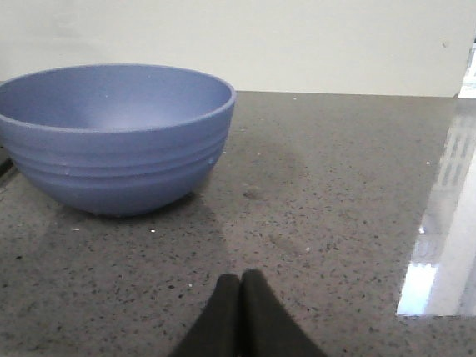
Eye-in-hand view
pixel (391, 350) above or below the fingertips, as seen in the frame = below
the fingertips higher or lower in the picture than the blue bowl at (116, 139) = lower
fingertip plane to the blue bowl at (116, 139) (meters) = 0.096
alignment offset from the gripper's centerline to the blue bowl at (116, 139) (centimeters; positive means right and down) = -6.0, -2.5
